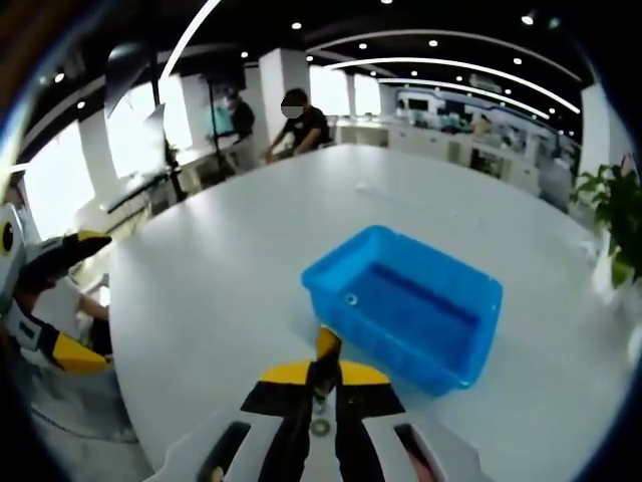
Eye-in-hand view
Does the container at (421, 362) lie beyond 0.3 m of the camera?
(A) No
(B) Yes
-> (A) No
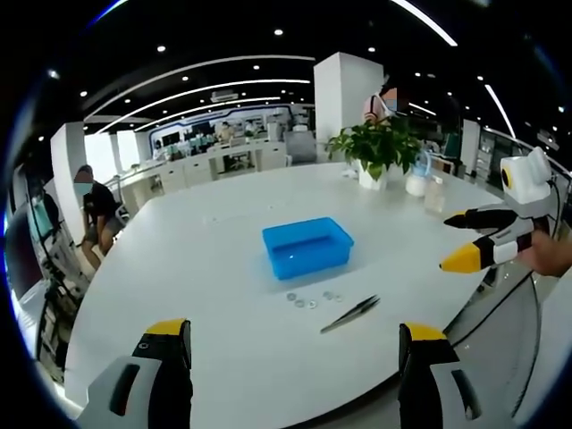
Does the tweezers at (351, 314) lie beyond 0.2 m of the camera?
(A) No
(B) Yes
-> (B) Yes
